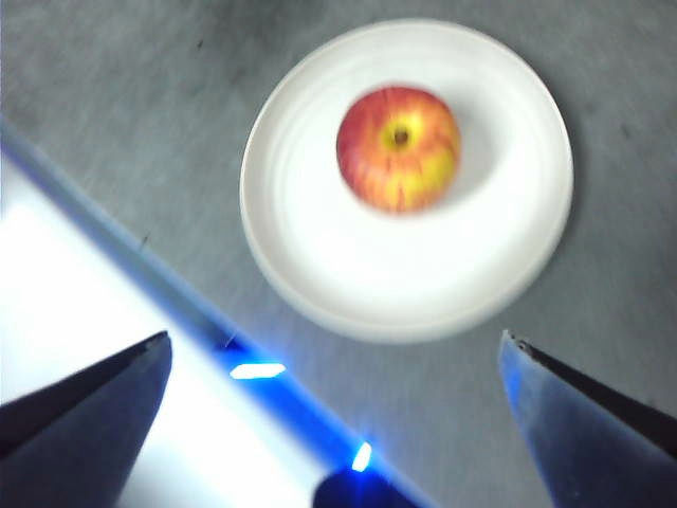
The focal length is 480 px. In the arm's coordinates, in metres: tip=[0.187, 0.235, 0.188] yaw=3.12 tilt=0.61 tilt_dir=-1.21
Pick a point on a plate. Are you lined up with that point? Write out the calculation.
Plate: at (374, 275)
Where the gripper would land if lowered straight down: (413, 344)
Gap right in the picture: about -0.022 m
Gap up in the picture: about 0.044 m
Picture right, in the arm's axes = (cos(yaw), sin(yaw)) = (cos(3.12), sin(3.12)) = (-1.000, 0.022)
Picture up, in the arm's axes = (-sin(yaw), cos(yaw)) = (-0.022, -1.000)
Move = gap right * picture right + gap up * picture up = -0.022 * (-1.000, 0.022) + 0.044 * (-0.022, -1.000) = (0.021, -0.044) m
Target = tip + move = (0.187, 0.235) + (0.021, -0.044) = (0.208, 0.191) m
Length of the move = sqrt(0.021^2 + (-0.044)^2) = 0.049 m
Lined up (within 0.02 m)? 0.049 >= 0.02, so no
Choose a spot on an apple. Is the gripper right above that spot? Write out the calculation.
Apple: at (398, 140)
Where the gripper would land if lowered straight down: (413, 344)
Gap right in the picture: about 0.002 m
Gap up in the picture: about 0.105 m
Picture right, in the arm's axes = (cos(yaw), sin(yaw)) = (cos(3.12), sin(3.12)) = (-1.000, 0.022)
Picture up, in the arm's axes = (-sin(yaw), cos(yaw)) = (-0.022, -1.000)
Move = gap right * picture right + gap up * picture up = 0.002 * (-1.000, 0.022) + 0.105 * (-0.022, -1.000) = (-0.004, -0.105) m
Target = tip + move = (0.187, 0.235) + (-0.004, -0.105) = (0.183, 0.130) m
Length of the move = sqrt((-0.004)^2 + (-0.105)^2) = 0.105 m
Lined up (within 0.02 m)? 0.105 >= 0.02, so no
